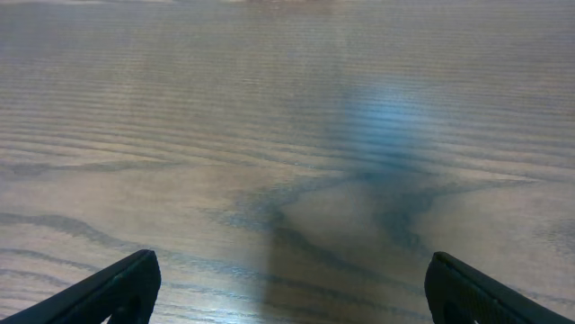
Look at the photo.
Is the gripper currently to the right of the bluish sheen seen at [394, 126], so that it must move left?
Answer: No.
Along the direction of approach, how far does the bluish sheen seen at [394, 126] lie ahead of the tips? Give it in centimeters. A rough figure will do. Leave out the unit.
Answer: 14
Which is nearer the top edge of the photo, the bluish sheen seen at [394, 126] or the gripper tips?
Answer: The bluish sheen seen at [394, 126].
